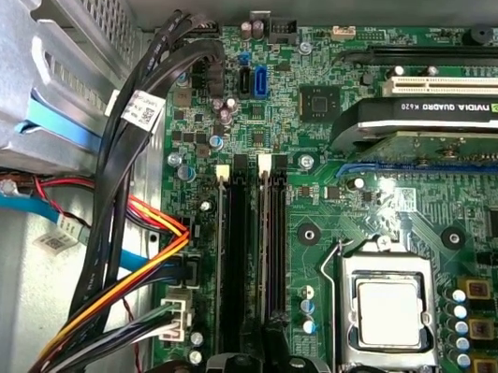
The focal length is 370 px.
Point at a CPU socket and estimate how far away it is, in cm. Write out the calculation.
Position in the image: (388, 326)
Edges: (340, 304), (433, 304)
Apparent size = 433 − 340 = 93 px
Physical size ≈ 4.7 cm
Distance = focal length × physical size ÷ apparent size = 370 × 4.7 ÷ 93 = 18.7 cm
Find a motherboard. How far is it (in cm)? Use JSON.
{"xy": [343, 186], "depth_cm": 19.9}
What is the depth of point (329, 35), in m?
0.212
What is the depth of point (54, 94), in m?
0.121
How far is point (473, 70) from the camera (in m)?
0.205
